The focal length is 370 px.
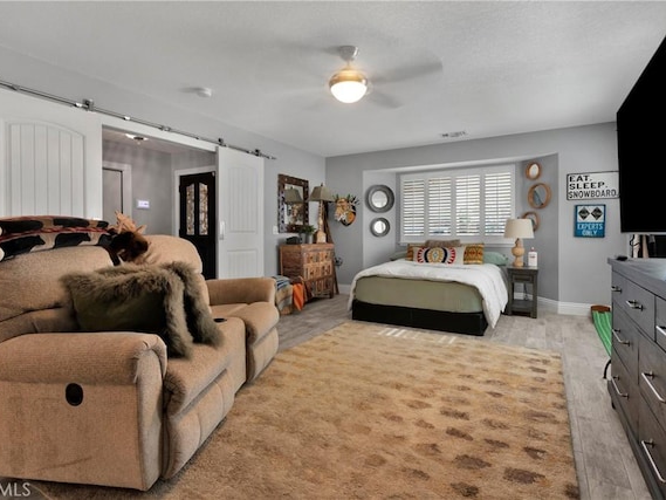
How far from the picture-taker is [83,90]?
309 cm

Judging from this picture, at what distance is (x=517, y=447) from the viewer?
6.08 feet

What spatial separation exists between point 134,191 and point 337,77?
4.33 m

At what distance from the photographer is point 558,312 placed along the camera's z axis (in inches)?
198

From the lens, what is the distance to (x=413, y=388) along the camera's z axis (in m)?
2.55

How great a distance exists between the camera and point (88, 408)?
1.37m

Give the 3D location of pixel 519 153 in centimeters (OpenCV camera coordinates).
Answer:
(257, -133, 517)

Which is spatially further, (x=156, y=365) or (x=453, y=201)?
(x=453, y=201)

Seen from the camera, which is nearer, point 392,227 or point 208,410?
point 208,410

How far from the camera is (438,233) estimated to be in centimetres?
616

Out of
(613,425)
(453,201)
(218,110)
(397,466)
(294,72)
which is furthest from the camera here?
(453,201)

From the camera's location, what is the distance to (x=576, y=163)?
4.85m

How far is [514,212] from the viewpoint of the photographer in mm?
5550

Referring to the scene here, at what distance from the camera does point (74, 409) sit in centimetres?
137

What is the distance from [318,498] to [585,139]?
5.24 meters

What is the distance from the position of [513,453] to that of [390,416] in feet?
2.11

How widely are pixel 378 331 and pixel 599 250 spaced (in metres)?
3.14

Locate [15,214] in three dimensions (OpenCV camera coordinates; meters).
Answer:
(-2.33, -0.26, 2.61)

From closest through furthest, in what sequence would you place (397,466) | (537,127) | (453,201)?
(397,466), (537,127), (453,201)

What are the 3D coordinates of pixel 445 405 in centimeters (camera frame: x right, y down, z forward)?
(69, 96, 230)

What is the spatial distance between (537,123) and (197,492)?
517 cm

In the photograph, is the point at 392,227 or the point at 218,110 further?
the point at 392,227

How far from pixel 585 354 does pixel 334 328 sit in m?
2.38
